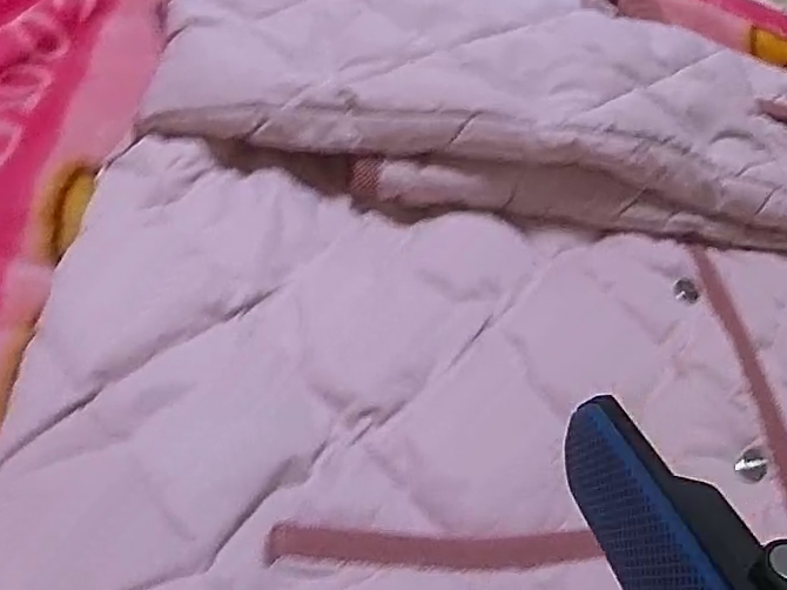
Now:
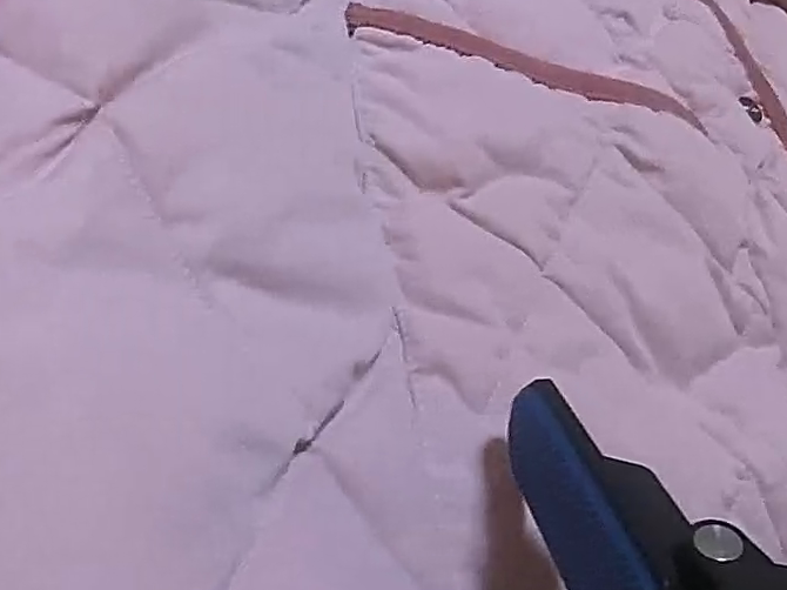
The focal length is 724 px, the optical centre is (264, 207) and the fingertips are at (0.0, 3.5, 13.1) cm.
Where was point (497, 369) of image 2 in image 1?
out of view
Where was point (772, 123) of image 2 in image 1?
[778, 472]
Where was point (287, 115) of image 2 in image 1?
out of view
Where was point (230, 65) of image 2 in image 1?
out of view
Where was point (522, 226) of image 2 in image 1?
out of view
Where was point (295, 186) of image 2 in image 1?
out of view
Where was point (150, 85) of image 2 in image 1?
out of view
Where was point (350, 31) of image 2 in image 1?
[269, 562]
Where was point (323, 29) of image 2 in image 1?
[235, 582]
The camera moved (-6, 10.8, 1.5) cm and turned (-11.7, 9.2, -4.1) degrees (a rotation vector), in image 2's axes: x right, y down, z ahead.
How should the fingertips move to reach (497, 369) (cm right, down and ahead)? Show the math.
Match in image 1: out of view, so can't triangulate
Depth ≈ 13.7 cm
Right of the camera ≈ 4.7 cm
Down from the camera ≈ 3.2 cm
Offset = (right, down, depth) - fingertips = (4.7, 3.2, 13.7) - (0.0, 3.5, 13.1) = (4.7, -0.3, 0.6) cm
Is that point where the fingertips would close? maybe
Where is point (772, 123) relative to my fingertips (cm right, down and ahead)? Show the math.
Match in image 1: (778, 472)
Lens distortion: too large to triangulate
Depth ≈ 25.9 cm
Right of the camera ≈ 22.3 cm
Down from the camera ≈ -3.7 cm
Offset = (right, down, depth) - fingertips = (22.3, -3.7, 25.9) - (0.0, 3.5, 13.1) = (22.3, -7.2, 12.8) cm
Is that point where the fingertips would close? no
